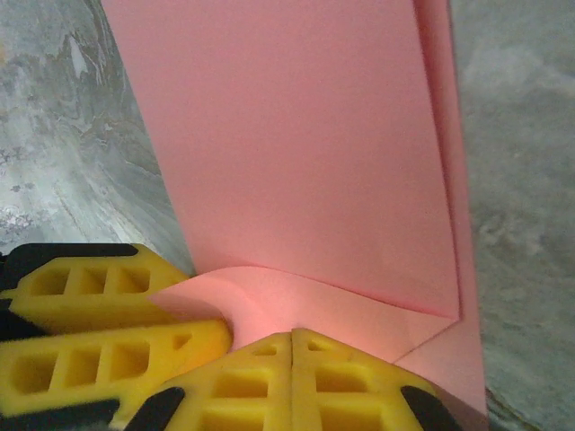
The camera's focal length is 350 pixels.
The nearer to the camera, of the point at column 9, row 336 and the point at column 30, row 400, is the point at column 30, row 400.
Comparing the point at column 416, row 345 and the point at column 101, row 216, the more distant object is the point at column 101, row 216.
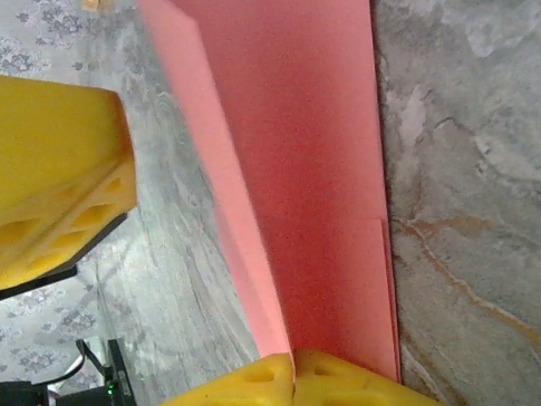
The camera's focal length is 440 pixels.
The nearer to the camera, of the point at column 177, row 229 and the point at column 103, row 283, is the point at column 177, row 229.
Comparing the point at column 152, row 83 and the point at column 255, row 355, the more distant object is the point at column 152, row 83.
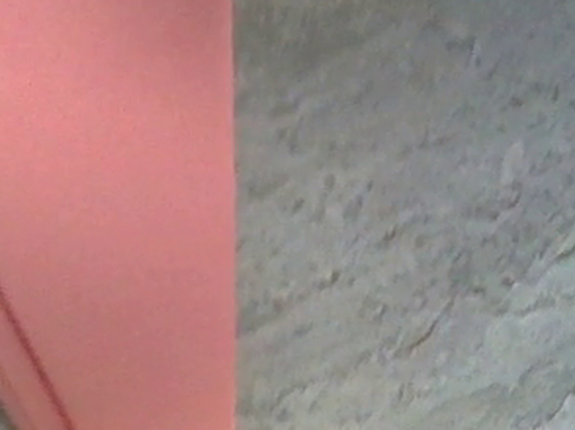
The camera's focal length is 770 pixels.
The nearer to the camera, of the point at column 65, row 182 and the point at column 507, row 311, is the point at column 65, row 182.
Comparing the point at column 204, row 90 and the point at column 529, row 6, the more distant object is the point at column 529, row 6.
